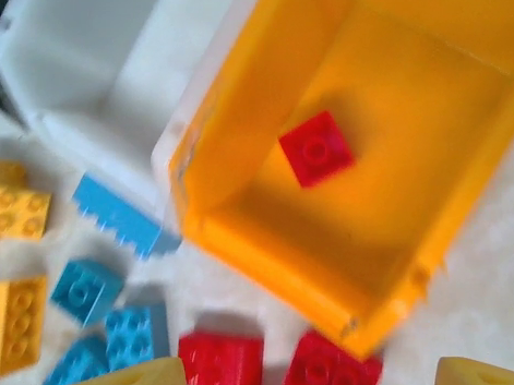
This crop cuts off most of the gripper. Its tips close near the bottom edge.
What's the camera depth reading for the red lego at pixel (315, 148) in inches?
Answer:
9.1 in from the camera.
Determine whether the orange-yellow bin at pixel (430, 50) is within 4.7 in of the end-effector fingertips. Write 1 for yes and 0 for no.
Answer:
0
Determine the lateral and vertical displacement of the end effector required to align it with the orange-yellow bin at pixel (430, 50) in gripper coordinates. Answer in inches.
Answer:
It's 2.7 in right and 2.0 in up in the gripper's frame.
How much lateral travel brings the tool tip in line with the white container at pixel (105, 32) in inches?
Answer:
Around 4.7 in left.
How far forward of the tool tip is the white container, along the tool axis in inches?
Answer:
About 8.0 in, forward only.
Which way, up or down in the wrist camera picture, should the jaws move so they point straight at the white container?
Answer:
Up.
